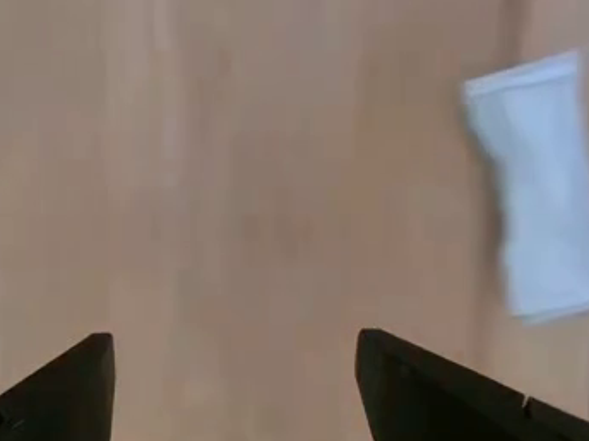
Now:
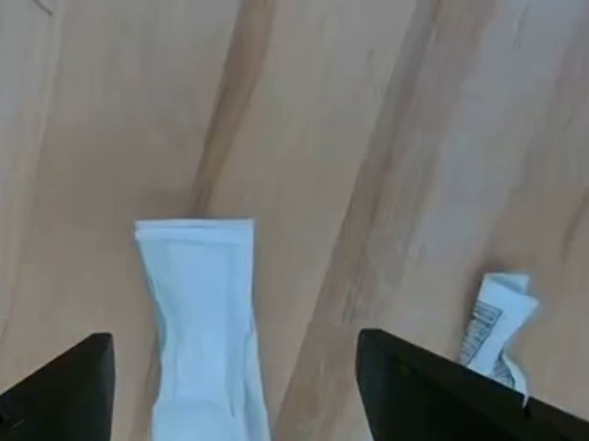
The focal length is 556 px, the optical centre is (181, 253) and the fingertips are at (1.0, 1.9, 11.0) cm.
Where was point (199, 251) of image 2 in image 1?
[531, 91]
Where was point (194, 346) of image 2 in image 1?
[536, 183]
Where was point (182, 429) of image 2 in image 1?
[535, 266]
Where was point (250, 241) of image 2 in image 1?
[576, 70]
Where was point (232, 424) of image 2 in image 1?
[581, 252]
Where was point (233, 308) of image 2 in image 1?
[568, 137]
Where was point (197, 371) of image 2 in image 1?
[541, 207]
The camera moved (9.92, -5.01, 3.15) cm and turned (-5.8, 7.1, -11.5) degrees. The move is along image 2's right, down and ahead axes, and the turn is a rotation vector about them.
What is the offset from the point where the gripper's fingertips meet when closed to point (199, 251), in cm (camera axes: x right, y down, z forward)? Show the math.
Same point in image 1: (531, 91)
Lens distortion: small
With the camera's turn undone = (531, 91) rotated by (5.8, -7.1, 11.5) degrees = (479, 106)
Parallax in x = 479 - 199 = 280 px
Pixels from centre = 479 - 181 = 298 px
Depth = (focal length * move right - pixels from centre * move ahead) / parallax = (556 * 9.92 - 298 * 3.15) / 280 = (5515.52 - 938.7) / 280 = 4576.82 / 280 = 16.3 cm
Right of the camera = (x - centre x) * depth / focal length = (199 - 181) * 16.3 / 556 = 0.5 cm
Down from the camera = (y - centre y) * depth / focal length = (251 - 253) * 16.3 / 556 = -0.1 cm
Offset = (right, down, depth) - fingertips = (0.5, -0.1, 16.3) - (1.0, 1.9, 11.0) = (-0.5, -2.0, 5.3) cm
Between the fingers? no
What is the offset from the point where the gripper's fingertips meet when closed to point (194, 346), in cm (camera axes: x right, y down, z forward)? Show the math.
Same point in image 1: (536, 183)
Lens distortion: small
With the camera's turn undone = (536, 183) rotated by (5.8, -7.1, 11.5) degrees = (461, 194)
Parallax in x = 461 - 194 = 267 px
Pixels from centre = 461 - 181 = 280 px
Depth = (focal length * move right - pixels from centre * move ahead) / parallax = (556 * 9.92 - 280 * 3.15) / 267 = (5515.52 - 882) / 267 = 4633.52 / 267 = 17.4 cm
Right of the camera = (x - centre x) * depth / focal length = (194 - 181) * 17.4 / 556 = 0.4 cm
Down from the camera = (y - centre y) * depth / focal length = (346 - 253) * 17.4 / 556 = 2.9 cm
Offset = (right, down, depth) - fingertips = (0.4, 2.9, 17.4) - (1.0, 1.9, 11.0) = (-0.6, 1.0, 6.4) cm
Between the fingers? no
